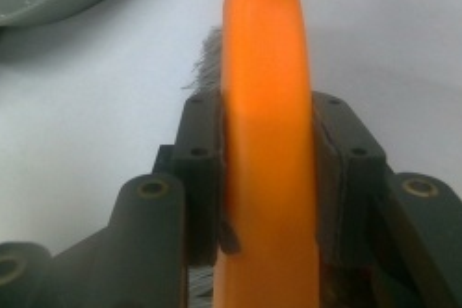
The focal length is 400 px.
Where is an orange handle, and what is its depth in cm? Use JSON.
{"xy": [268, 275], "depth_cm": 7.8}
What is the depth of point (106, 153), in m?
0.184
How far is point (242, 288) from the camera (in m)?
0.078
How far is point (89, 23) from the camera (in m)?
0.225
